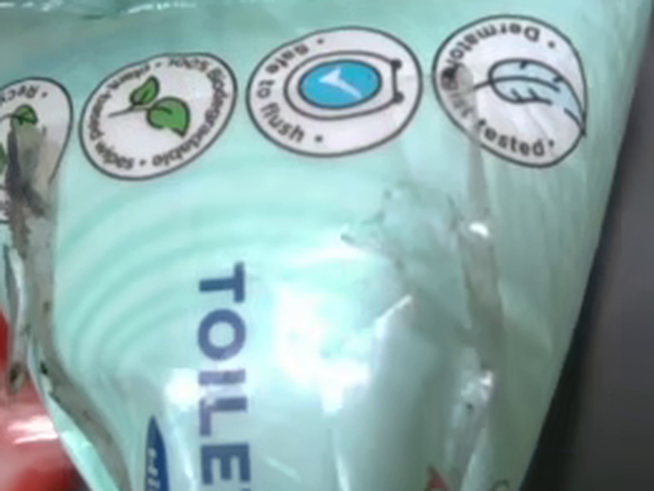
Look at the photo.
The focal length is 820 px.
Operator: Estimate depth: the spot at (592, 429).
Robot: 12.2 centimetres
Operator: From where this photo was taken, how far away is the spot at (36, 434)?
Robot: 11.9 centimetres
Operator: What's the camera's distance to the spot at (622, 414)?
Robot: 12.2 centimetres
Operator: Let me know the depth of the spot at (625, 339).
Robot: 12.3 centimetres
Operator: So how far is the spot at (625, 339) from the spot at (592, 429)?
Robot: 1.4 centimetres
Operator: Straight-line distance, the spot at (622, 414) to the spot at (635, 439)?
Robot: 0.4 centimetres
Operator: Camera distance of the spot at (637, 246)?
Robot: 12.4 centimetres
